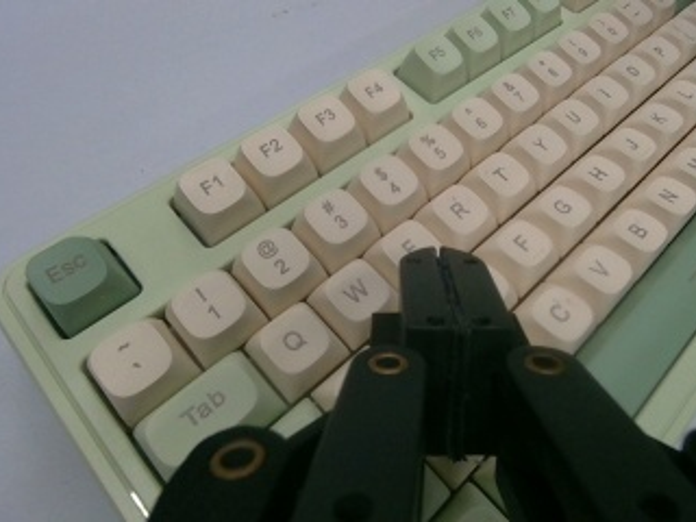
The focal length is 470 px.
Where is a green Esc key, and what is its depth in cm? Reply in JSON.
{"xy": [81, 281], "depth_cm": 10.6}
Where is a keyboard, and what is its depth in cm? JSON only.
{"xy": [588, 140], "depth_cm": 15.2}
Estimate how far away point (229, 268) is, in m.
0.12
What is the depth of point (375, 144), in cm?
14.4
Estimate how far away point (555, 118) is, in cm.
15.2
